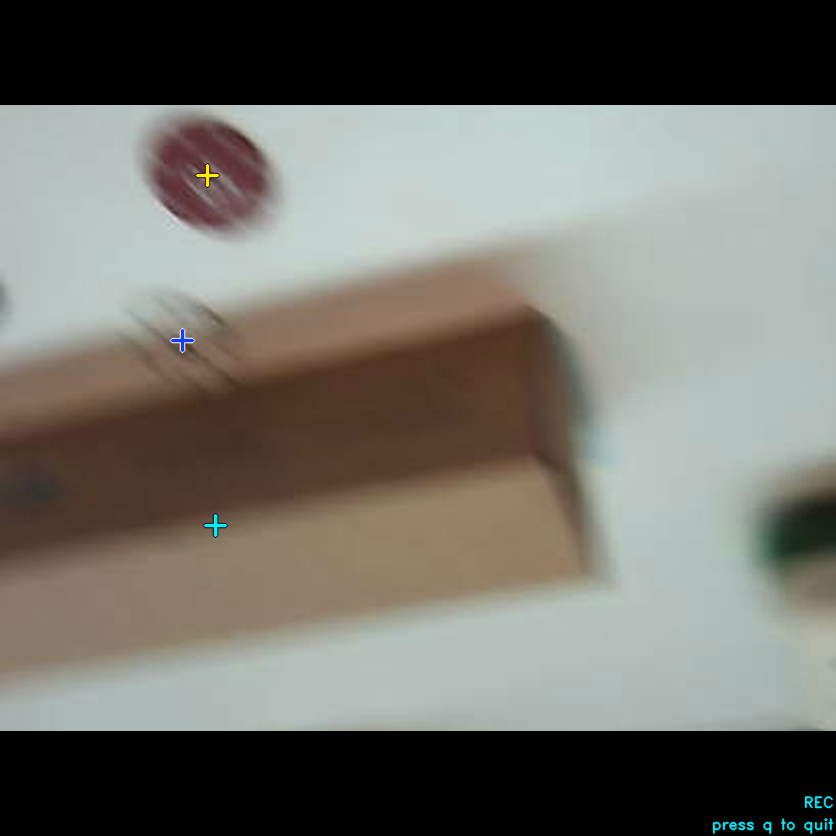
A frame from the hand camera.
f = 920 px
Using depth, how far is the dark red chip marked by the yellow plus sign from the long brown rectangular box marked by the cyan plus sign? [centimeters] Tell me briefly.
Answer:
I'd say 11.1 centimeters.
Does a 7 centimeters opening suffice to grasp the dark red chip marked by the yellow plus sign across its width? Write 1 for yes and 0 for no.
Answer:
1
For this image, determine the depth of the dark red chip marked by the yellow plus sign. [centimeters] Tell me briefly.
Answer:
Around 29.3 centimeters.
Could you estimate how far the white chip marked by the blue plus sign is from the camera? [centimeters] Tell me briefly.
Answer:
I'd say 33.7 centimeters.
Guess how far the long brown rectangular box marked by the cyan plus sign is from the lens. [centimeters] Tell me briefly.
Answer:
29.9 centimeters from the camera.
